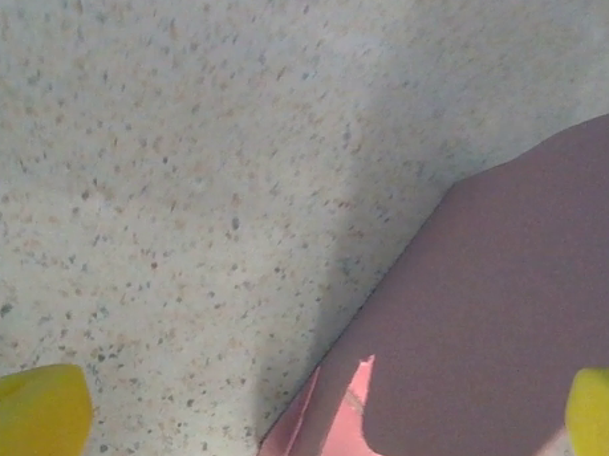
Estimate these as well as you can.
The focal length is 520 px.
Tell me: pixel column 454, row 64 or pixel column 76, row 400, which is nearer the camera?
A. pixel column 76, row 400
B. pixel column 454, row 64
A. pixel column 76, row 400
Tell me: pixel column 242, row 17 or pixel column 407, row 184, which is nearer the camera?
A. pixel column 242, row 17
B. pixel column 407, row 184
A. pixel column 242, row 17
Tell me: pixel column 340, row 57 or pixel column 597, row 8, which is nearer the camera?
A. pixel column 340, row 57
B. pixel column 597, row 8
A. pixel column 340, row 57
How much distance separates the camera from pixel column 380, row 332?
A. 458 mm
B. 325 mm
C. 163 mm
D. 230 mm
D. 230 mm
For the log: distance between pixel column 76, row 400 and pixel column 242, row 17?
A. 395 mm
B. 116 mm
C. 214 mm
C. 214 mm
